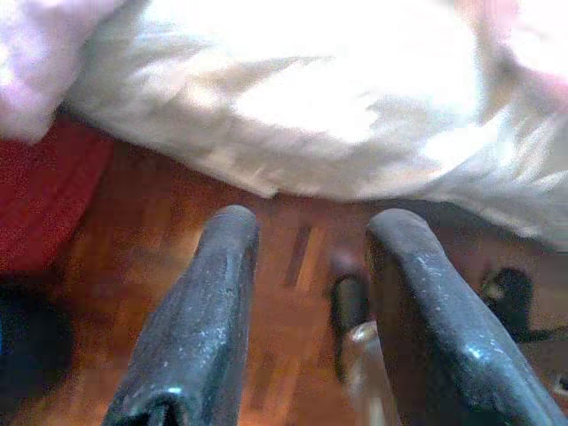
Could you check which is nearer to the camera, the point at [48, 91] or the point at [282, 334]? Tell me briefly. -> Should be the point at [48, 91].
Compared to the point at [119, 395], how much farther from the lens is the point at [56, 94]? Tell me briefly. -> My estimate is 18.8 cm.
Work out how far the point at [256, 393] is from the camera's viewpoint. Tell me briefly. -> 66.9 cm from the camera.
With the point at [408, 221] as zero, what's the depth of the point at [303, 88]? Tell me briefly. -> About 14.5 cm.
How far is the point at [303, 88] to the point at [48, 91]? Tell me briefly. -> The distance is about 17.0 cm.
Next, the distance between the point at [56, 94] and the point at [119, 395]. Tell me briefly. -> About 25.4 cm apart.
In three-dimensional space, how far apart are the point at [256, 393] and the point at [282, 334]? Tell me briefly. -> Just about 12.3 cm.
